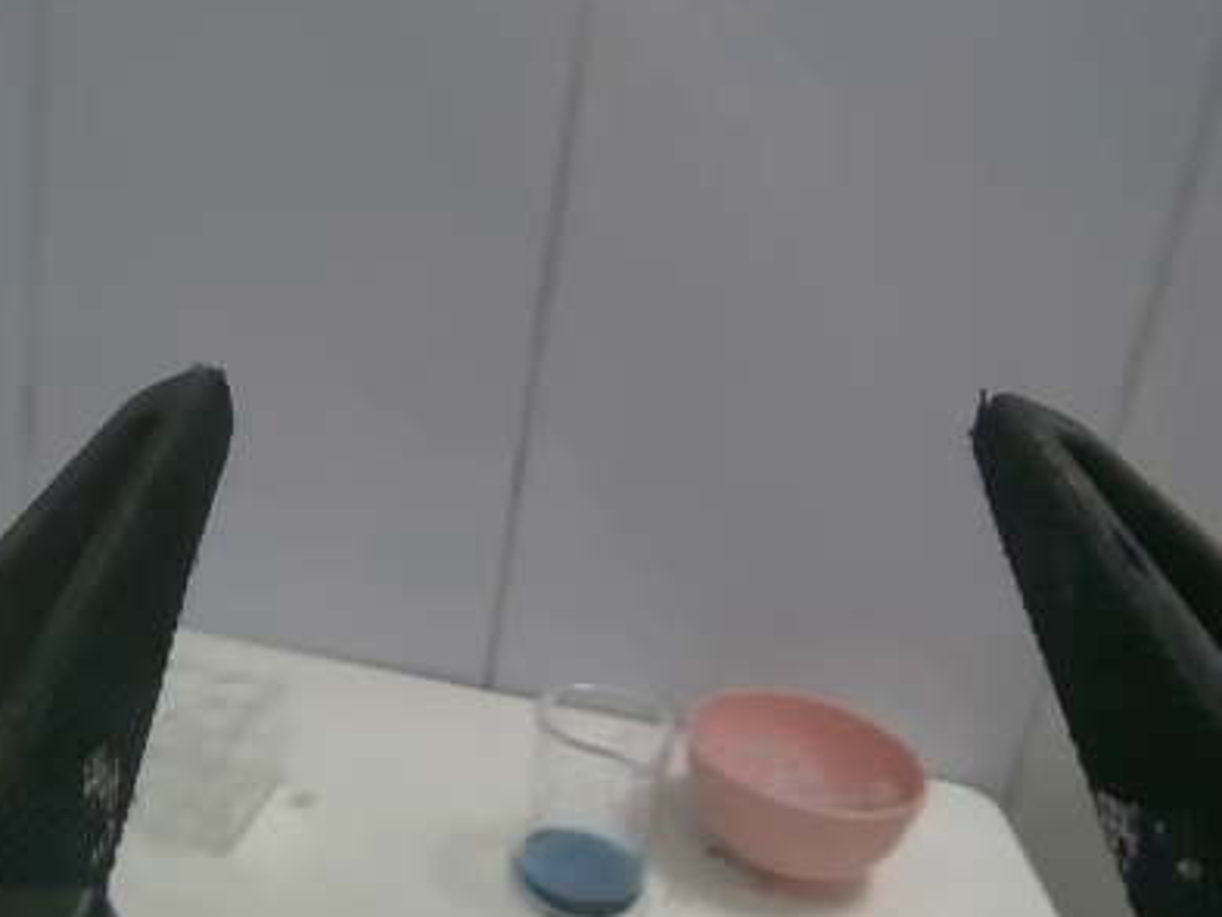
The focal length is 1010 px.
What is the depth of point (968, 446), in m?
0.704
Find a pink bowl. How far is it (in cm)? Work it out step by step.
Position in the image: (806, 775)
Endpoints: (694, 786), (925, 786)
Span in pixels = 925 - 694 = 231 px
Actual span: about 14.4 cm
Distance from the camera = focal length * actual span / span in pixels = 1010 * 14.4 / 231 = 63.0 cm
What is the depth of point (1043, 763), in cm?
74.2
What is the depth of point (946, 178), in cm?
66.7
